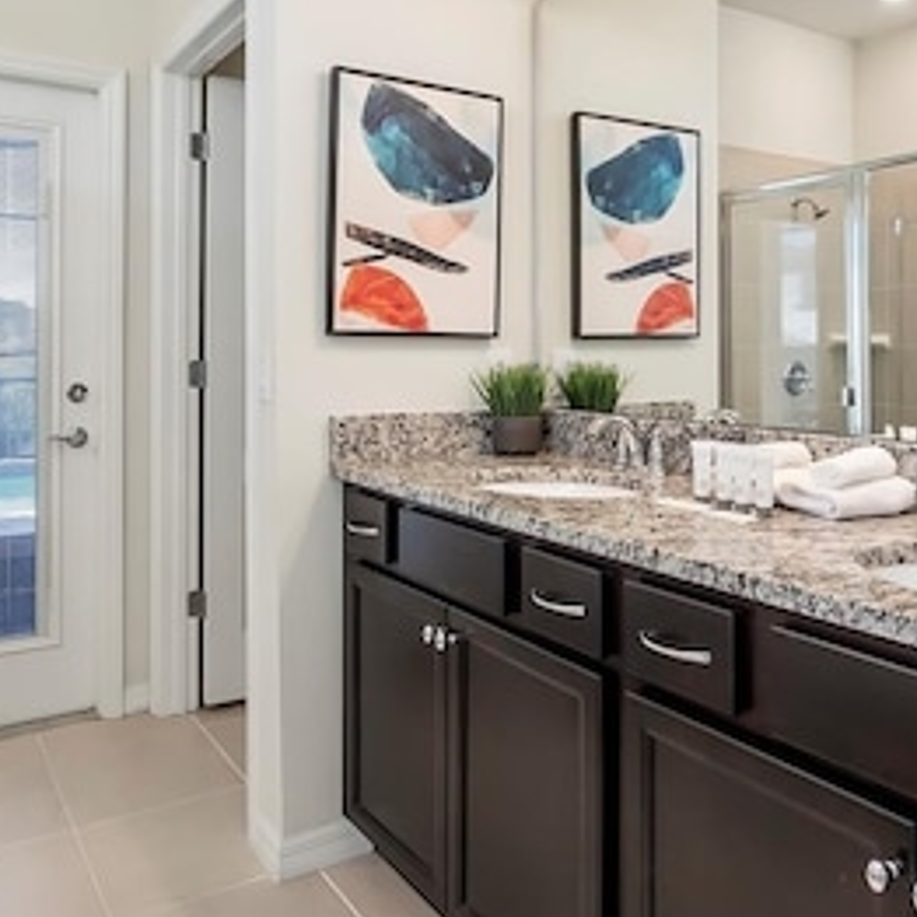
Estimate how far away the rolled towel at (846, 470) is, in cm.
158.4
